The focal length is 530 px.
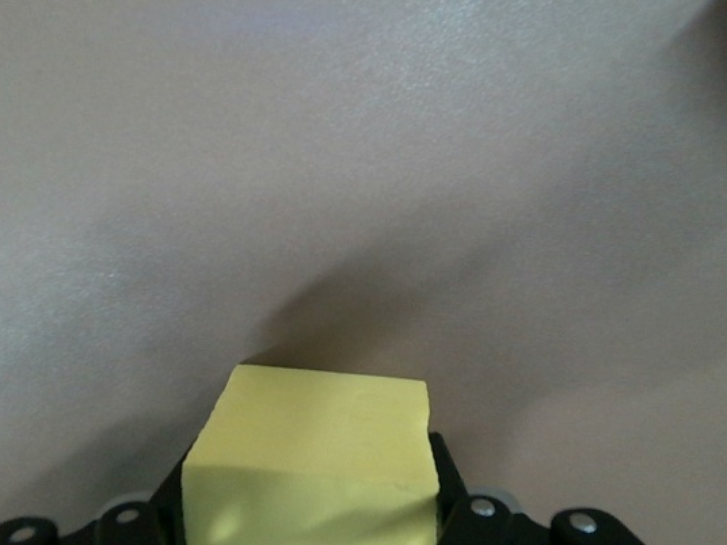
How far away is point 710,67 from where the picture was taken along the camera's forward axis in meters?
0.157

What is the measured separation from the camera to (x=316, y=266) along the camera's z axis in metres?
0.168

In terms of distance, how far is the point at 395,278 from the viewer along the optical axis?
17.0 cm

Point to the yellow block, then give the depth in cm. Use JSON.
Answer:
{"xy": [311, 476], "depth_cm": 11.9}

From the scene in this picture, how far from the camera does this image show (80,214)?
163 millimetres

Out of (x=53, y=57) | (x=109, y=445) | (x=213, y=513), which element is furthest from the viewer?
(x=109, y=445)

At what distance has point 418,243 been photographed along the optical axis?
0.167m

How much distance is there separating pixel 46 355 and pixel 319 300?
9.4 centimetres

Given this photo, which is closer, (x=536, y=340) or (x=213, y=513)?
(x=213, y=513)

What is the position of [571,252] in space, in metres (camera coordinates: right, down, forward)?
(0.067, -0.006, 0.169)

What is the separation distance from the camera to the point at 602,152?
162mm

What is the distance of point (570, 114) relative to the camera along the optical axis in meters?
0.159

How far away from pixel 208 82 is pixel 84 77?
3.7 centimetres

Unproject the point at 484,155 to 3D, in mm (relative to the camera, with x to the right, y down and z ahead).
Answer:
(37, -36, 161)

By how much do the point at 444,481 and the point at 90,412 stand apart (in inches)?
4.90

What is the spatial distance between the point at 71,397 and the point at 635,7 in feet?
0.715

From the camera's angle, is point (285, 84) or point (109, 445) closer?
point (285, 84)

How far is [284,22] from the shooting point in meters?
0.152
